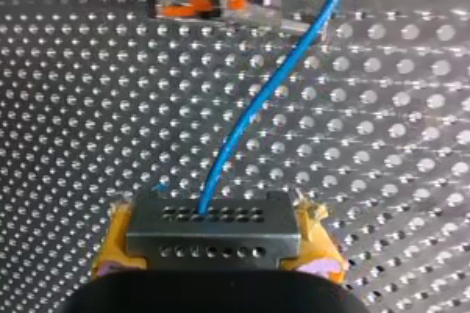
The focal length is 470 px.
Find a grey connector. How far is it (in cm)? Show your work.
Pixel: (210, 230)
Opposite edges: (127, 230), (297, 230)
Apparent span = 297 - 127 = 170 px
Real span: about 4.2 cm
Depth = focal length * real span / apparent span = 470 * 4.2 / 170 = 11.6 cm
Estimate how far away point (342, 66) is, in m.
0.31
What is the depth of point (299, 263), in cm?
11.5
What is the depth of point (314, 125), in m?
0.33
